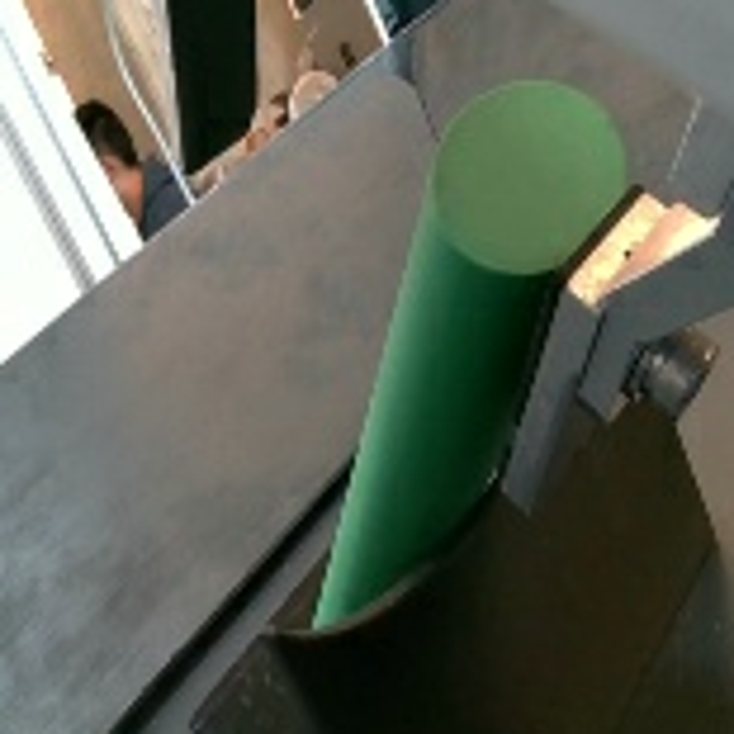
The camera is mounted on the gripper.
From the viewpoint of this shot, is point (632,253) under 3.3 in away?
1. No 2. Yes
1.
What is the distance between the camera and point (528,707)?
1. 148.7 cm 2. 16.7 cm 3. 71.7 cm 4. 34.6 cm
2.
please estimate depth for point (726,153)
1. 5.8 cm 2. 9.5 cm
2.
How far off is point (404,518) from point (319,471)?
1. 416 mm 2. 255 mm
2.
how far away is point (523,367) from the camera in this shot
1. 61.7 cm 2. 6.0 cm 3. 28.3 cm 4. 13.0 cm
4.
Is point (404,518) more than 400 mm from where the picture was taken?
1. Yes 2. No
2.
